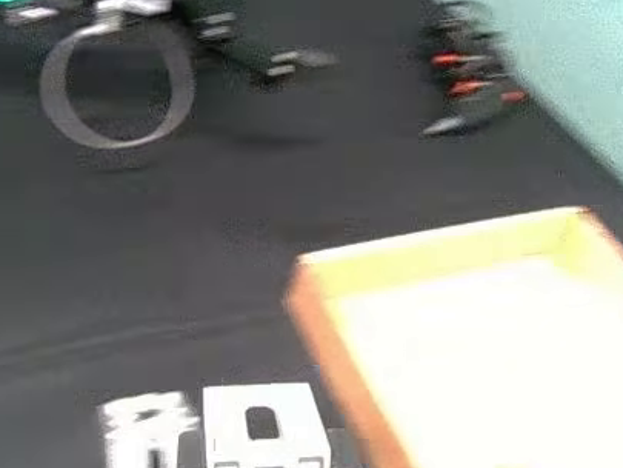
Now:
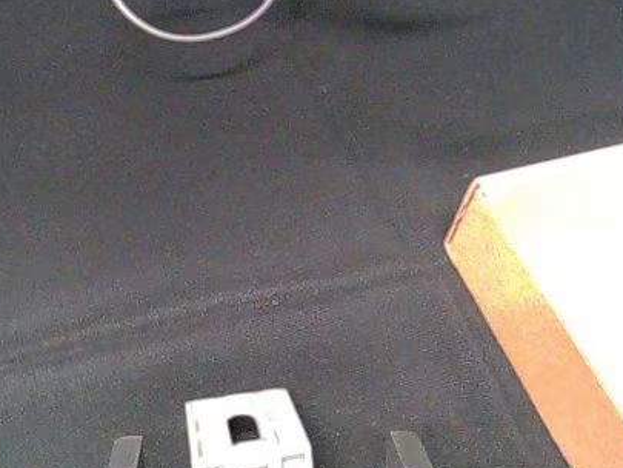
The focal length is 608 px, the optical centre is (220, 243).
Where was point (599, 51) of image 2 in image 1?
[401, 168]
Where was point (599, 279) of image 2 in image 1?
[391, 323]
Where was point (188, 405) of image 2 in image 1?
[106, 404]
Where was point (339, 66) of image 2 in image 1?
[219, 168]
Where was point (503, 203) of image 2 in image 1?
[325, 269]
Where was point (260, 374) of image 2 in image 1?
[158, 385]
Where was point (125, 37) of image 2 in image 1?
[56, 135]
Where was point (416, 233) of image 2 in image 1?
[270, 289]
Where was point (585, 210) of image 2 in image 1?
[382, 276]
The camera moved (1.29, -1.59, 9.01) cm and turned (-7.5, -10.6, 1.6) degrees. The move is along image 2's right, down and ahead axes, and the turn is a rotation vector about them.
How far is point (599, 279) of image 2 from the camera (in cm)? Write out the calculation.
Match in image 1: (391, 323)
Lens distortion: small
Corrected for the turn = (391, 323) rotated by (7.5, 10.6, -1.6) degrees = (520, 239)
Parallax in x = 520 - 599 = -79 px
Pixels from centre = 520 - 220 = 300 px
Depth = (focal length * move right - pixels from centre * move ahead) / parallax = (608 * 1.29 - 300 * 9.01) / (-79) = (784.32 - 2703) / (-79) = -1918.68 / (-79) = 24.3 cm
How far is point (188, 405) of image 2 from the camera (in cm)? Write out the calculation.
Match in image 1: (106, 404)
Lens distortion: small
Corrected for the turn = (106, 404) rotated by (7.5, 10.6, -1.6) degrees = (225, 321)
Parallax in y = 321 - 405 = -84 px
Pixels from centre = 321 - 243 = 78 px
Depth = (focal length * move down - pixels from centre * move ahead) / parallax = (608 * (-1.59) - 78 * 9.01) / (-84) = (-966.72 - 702.78) / (-84) = -1669.5 / (-84) = 19.9 cm
